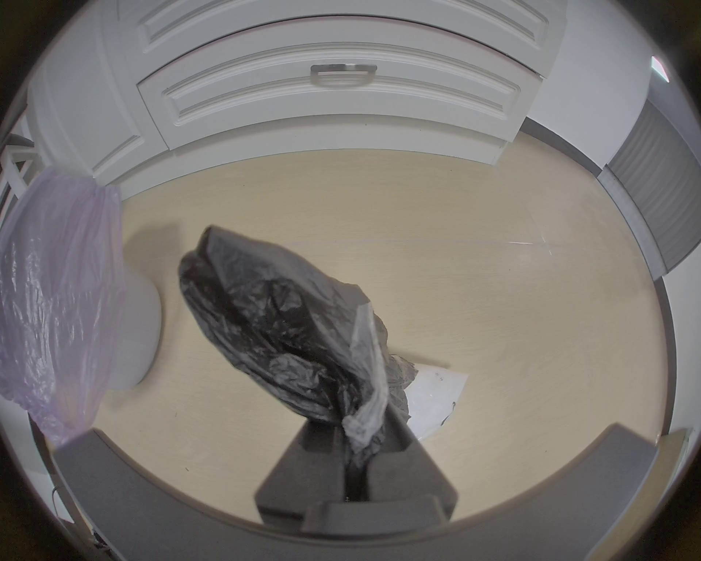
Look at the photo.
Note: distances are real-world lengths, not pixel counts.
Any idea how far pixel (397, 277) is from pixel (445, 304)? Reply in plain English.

Measured point to point, pixel (397, 277) and pixel (445, 304) are 7.0 centimeters apart.

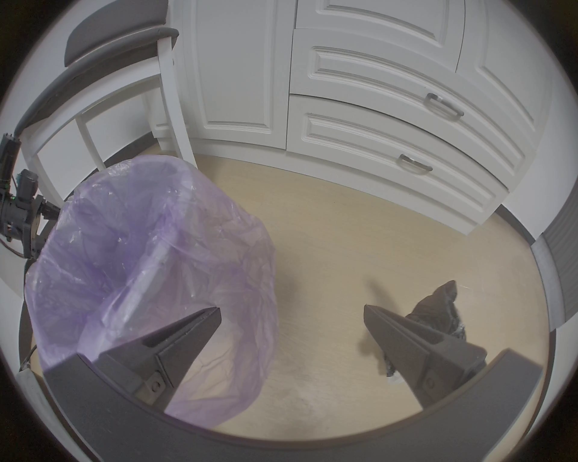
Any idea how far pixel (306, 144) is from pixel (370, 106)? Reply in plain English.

Measured point to point, pixel (306, 144) and pixel (370, 106) are 21.5 centimeters apart.

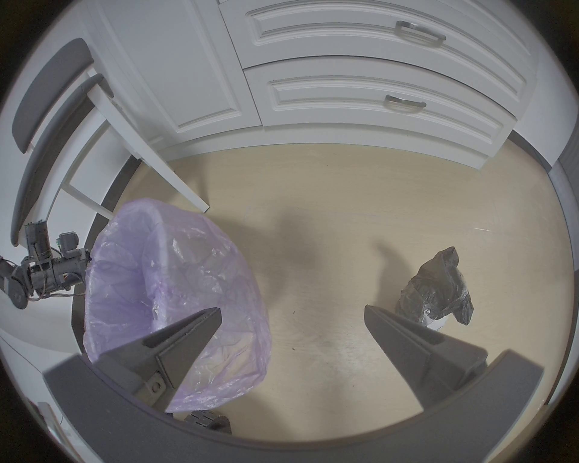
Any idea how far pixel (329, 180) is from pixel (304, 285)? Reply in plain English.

Measured point to point, pixel (329, 180) and pixel (304, 285) are 27.6 centimeters apart.

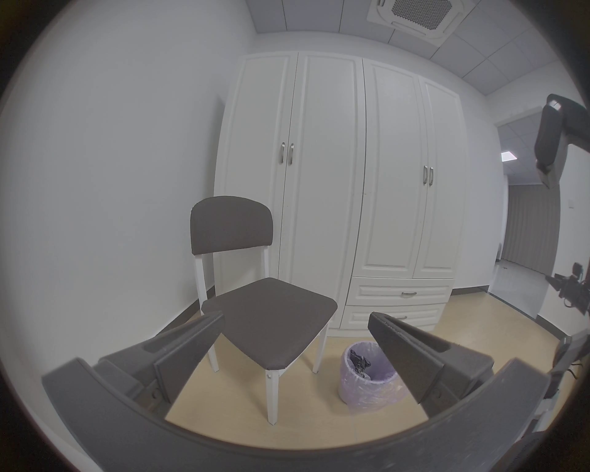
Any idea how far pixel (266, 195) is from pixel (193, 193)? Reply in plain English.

Measured point to point, pixel (266, 195) and pixel (193, 193) are 51.9 centimeters apart.

